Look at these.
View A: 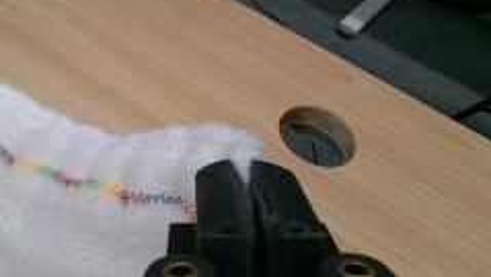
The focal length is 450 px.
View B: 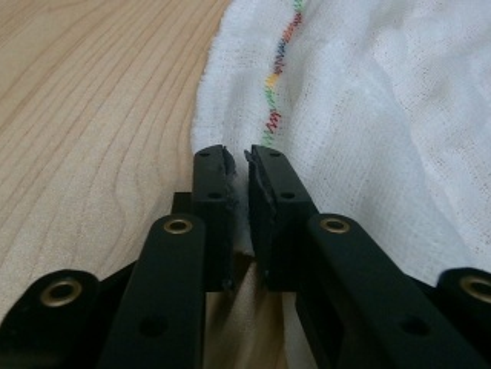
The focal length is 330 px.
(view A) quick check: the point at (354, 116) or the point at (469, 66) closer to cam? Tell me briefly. Closer: the point at (354, 116)
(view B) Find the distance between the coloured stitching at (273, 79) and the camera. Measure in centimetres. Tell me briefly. Looks like 12.6 cm.
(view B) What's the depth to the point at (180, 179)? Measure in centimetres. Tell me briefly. Around 11.3 cm.
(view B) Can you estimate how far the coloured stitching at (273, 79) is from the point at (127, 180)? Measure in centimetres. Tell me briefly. Roughly 6.5 cm in a straight line.
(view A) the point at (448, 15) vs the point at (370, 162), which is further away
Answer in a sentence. That's the point at (448, 15).
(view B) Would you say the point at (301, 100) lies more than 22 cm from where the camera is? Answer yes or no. No.
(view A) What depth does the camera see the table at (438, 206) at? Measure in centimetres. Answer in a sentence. The depth is 27.0 cm.
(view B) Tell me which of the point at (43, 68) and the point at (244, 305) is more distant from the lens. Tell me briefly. Probably the point at (43, 68).
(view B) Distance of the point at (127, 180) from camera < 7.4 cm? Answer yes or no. No.
